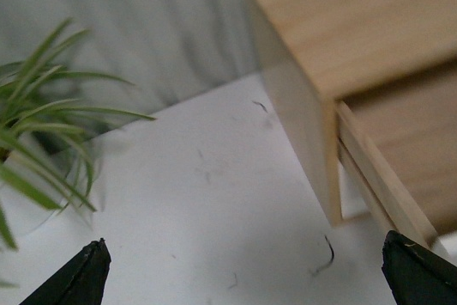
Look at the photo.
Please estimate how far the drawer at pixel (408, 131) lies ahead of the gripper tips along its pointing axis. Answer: About 183 mm.
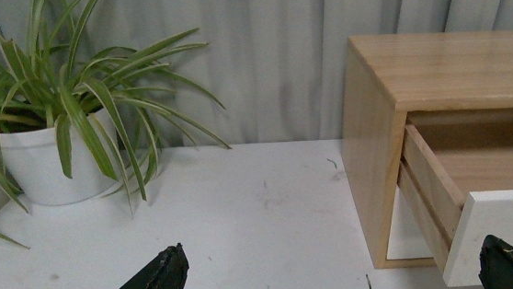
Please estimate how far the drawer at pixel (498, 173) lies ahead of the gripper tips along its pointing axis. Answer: About 225 mm.
